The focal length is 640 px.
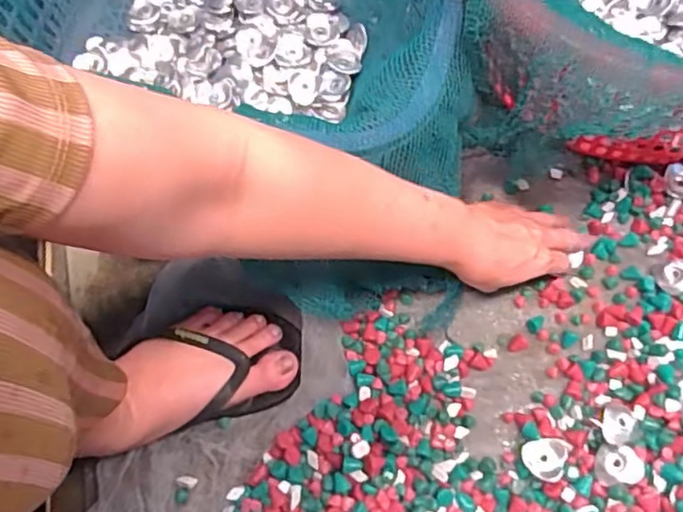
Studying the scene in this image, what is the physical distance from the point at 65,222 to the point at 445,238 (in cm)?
26.1

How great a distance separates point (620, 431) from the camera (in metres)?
0.502

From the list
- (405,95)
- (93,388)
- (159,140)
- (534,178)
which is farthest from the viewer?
(534,178)

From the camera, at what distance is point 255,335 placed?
557mm

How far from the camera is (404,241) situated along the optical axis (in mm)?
428

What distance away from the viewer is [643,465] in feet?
1.607

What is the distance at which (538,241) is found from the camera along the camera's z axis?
50.7 centimetres

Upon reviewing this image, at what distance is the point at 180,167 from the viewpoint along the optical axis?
0.305 m

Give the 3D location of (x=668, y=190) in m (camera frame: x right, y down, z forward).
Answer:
(0.303, -0.061, 0.579)

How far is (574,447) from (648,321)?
13.0 cm

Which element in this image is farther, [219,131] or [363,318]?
[363,318]

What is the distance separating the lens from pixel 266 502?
1.674ft

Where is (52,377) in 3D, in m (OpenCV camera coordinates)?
(-0.128, 0.054, 0.288)

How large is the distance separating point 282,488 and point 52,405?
0.884ft

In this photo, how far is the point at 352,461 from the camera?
0.512 metres

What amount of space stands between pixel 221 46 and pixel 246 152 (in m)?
0.389

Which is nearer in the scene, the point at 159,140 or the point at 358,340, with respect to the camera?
the point at 159,140

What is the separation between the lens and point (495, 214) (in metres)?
0.511

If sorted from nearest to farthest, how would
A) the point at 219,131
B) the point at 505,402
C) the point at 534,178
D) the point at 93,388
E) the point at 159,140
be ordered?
the point at 159,140 → the point at 219,131 → the point at 93,388 → the point at 505,402 → the point at 534,178

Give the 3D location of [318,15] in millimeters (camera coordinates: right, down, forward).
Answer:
(-24, -252, 671)

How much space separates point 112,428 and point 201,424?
0.323 feet

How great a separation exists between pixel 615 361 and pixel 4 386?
1.550 feet
